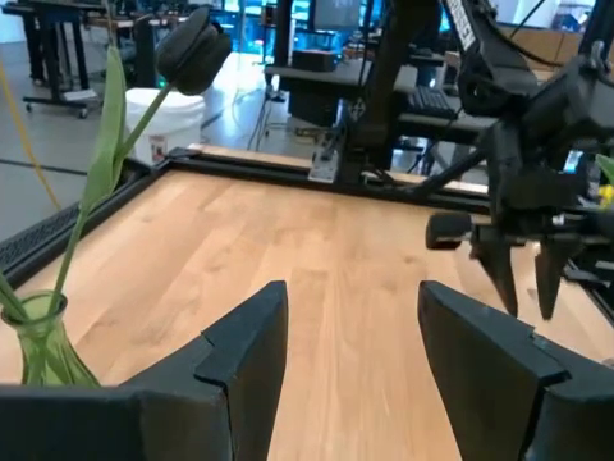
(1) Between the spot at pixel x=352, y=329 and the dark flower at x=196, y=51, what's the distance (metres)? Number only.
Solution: 0.351
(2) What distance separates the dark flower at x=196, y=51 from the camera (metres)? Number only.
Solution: 0.241
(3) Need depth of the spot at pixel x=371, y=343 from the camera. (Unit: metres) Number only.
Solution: 0.469
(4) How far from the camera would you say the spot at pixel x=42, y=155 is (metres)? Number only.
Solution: 3.279
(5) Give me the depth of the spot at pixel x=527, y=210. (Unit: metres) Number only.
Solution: 0.384
